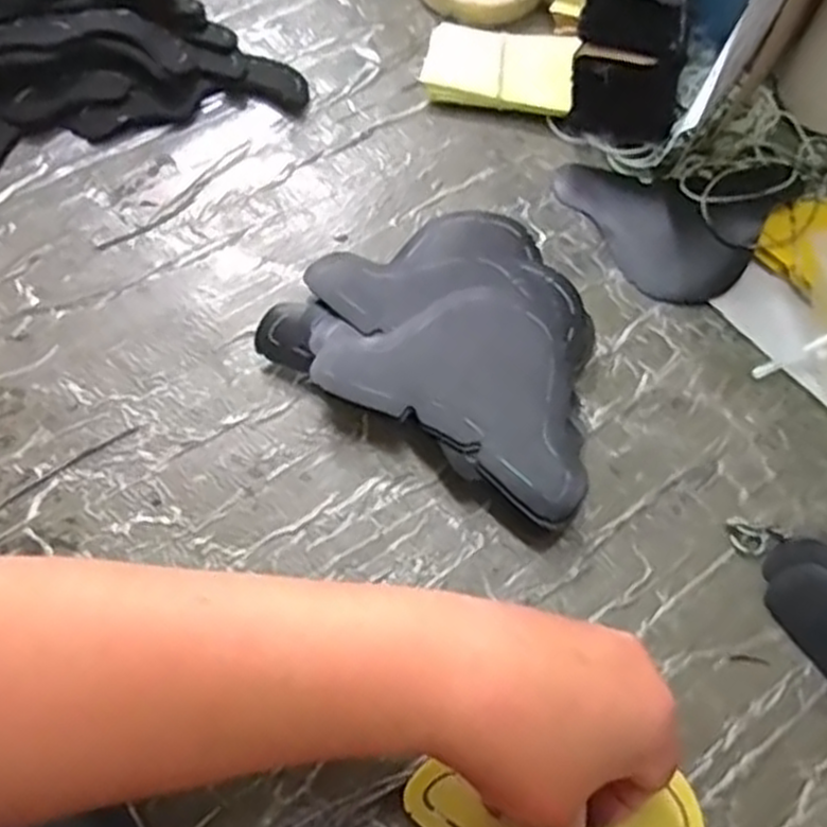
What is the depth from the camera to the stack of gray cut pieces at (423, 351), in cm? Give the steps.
Edges: (271, 308), (584, 499)
Actual span across the view ≈ 18.7 cm
Span in the image = √((584 - 271)² + (499 - 308)²) = 367 px
Focal length ≈ 820 px
Depth = focal length · actual span / span in the image = 820 · 18.7 / 367 = 41.8 cm
